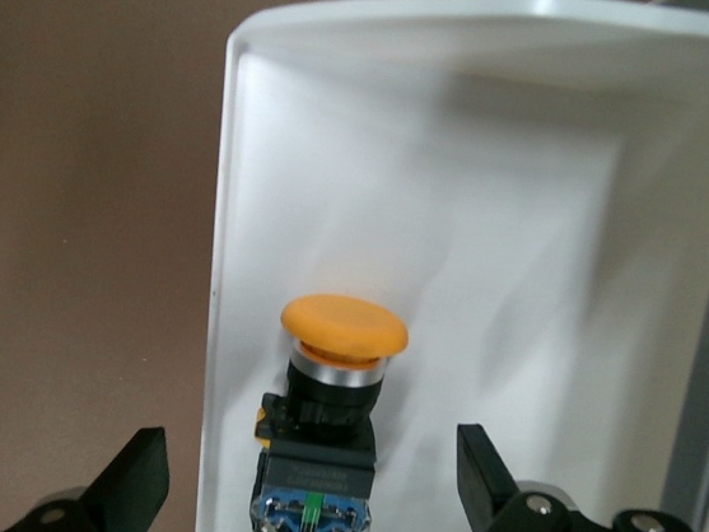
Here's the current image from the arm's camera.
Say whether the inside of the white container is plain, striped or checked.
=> Plain
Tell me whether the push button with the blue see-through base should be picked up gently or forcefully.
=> Gently
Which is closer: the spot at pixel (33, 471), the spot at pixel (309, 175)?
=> the spot at pixel (309, 175)
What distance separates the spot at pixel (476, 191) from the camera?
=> 15.4 cm
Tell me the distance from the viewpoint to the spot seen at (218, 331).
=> 16.0 cm
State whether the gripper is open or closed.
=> It is open
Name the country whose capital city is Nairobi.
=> Kenya
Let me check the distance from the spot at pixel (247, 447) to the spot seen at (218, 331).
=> 4.3 cm
